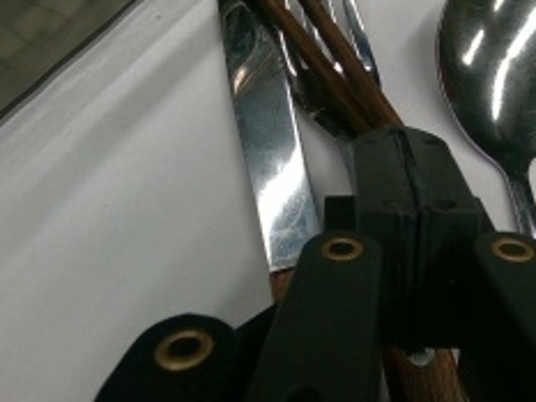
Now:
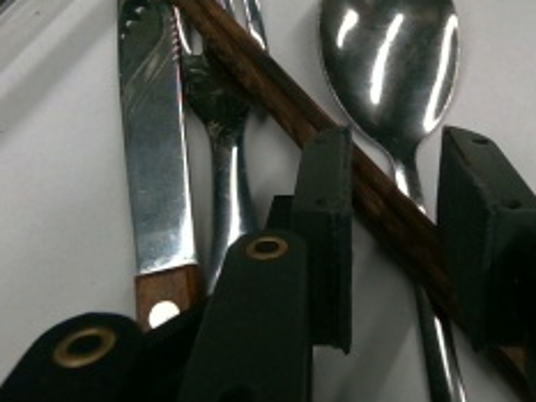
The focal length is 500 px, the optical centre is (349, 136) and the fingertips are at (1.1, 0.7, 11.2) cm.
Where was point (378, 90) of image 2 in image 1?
[494, 108]
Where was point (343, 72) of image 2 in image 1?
[465, 89]
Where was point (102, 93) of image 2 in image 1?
[219, 95]
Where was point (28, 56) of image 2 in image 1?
[147, 58]
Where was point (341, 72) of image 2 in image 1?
[463, 89]
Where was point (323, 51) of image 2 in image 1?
[441, 69]
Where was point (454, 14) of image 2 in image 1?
out of view
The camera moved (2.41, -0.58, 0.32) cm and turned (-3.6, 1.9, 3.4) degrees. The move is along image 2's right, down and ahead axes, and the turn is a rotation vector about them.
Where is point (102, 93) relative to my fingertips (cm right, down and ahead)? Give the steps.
Match in image 1: (219, 95)
Lens distortion: small
With the camera's turn undone = (219, 95) rotated by (3.6, -1.9, -3.4) degrees = (197, 71)
Disparity in x = 197 - 102 = 95 px
Pixels from centre = 197 - 349 = -152 px
Depth = (focal length · move right - pixels from centre · move ahead) / disparity = (500 · 2.41 - (-152) · 0.32) / 95 = (1205 - (-48.64)) / 95 = 1253.64 / 95 = 13.2 cm
Right of the camera = (x - centre x) · depth / focal length = (102 - 349) · 13.2 / 500 = -6.5 cm
Down from the camera = (y - centre y) · depth / focal length = (93 - 136) · 13.2 / 500 = -1.1 cm
From the fingertips = (right, down, depth) - fingertips = (-6.5, -1.1, 13.2) - (1.1, 0.7, 11.2) = (-7.6, -1.8, 2.0) cm
If I closed now, would that point be between the fingertips? no
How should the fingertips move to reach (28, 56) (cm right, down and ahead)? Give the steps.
Match in image 1: (147, 58)
Lens distortion: small
With the camera's turn undone = (147, 58) rotated by (3.6, -1.9, -3.4) degrees = (120, 37)
Disparity in x = 120 - 28 = 92 px
Pixels from centre = 120 - 349 = -229 px
Depth = (focal length · move right - pixels from centre · move ahead) / disparity = (500 · 2.41 - (-229) · 0.32) / 92 = (1205 - (-73.28)) / 92 = 1278.28 / 92 = 13.9 cm
Right of the camera = (x - centre x) · depth / focal length = (28 - 349) · 13.9 / 500 = -8.9 cm
Down from the camera = (y - centre y) · depth / focal length = (56 - 136) · 13.9 / 500 = -2.2 cm
From the fingertips = (right, down, depth) - fingertips = (-8.9, -2.2, 13.9) - (1.1, 0.7, 11.2) = (-10.0, -2.9, 2.7) cm
If I closed now, would that point be between the fingertips? no
